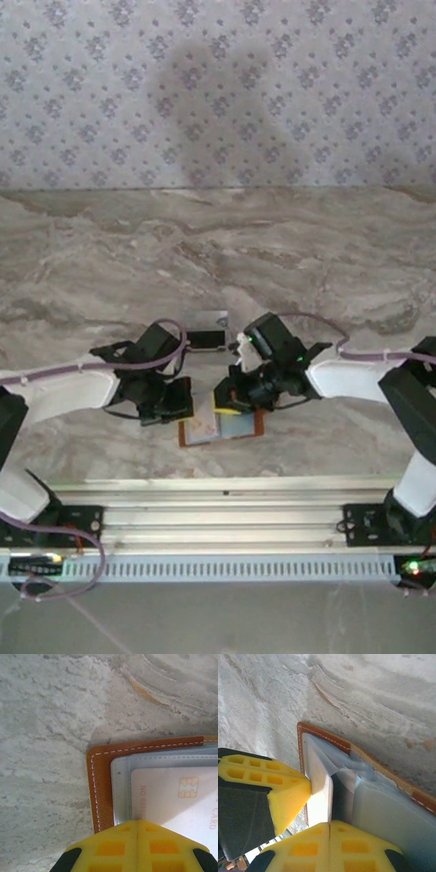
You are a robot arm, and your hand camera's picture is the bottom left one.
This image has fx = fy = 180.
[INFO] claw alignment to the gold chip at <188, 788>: 2.4 centimeters right, 2.5 centimeters up
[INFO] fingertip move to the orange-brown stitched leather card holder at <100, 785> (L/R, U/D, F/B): 1.6 centimeters left, 2.8 centimeters up, 0.1 centimeters back
